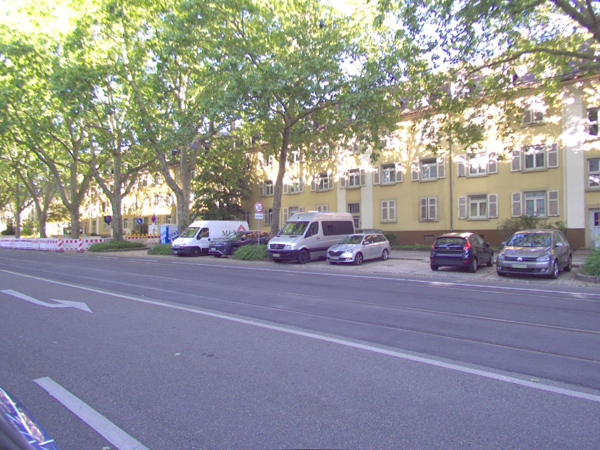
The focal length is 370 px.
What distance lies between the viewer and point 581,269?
545 inches

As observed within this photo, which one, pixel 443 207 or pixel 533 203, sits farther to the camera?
pixel 443 207

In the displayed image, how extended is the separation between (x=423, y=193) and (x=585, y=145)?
10198mm

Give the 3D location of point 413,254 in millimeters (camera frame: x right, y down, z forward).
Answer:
(6929, 1745, 22550)

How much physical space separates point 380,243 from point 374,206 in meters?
12.2

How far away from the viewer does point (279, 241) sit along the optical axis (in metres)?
18.5

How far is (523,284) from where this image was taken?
34.3 ft

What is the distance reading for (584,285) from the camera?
10.6 meters

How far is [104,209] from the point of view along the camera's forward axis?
63707 millimetres

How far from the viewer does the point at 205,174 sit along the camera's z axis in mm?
37586

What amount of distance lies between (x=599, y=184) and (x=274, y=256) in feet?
80.1

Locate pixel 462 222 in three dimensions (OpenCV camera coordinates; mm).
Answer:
(11522, -172, 26212)

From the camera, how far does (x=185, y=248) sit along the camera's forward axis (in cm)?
2422

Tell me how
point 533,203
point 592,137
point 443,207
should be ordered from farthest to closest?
point 443,207, point 533,203, point 592,137

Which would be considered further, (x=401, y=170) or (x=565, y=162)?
(x=401, y=170)

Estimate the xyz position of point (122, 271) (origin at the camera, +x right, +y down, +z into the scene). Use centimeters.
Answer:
(-703, 179, 1505)

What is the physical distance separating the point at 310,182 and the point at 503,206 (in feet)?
55.2

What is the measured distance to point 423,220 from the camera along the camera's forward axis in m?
28.0

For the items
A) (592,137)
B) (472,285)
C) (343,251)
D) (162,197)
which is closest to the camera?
(472,285)

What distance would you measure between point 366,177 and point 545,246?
1993 centimetres

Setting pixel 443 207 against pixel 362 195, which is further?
pixel 362 195

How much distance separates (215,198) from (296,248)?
69.1 ft

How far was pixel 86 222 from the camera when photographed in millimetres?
68011
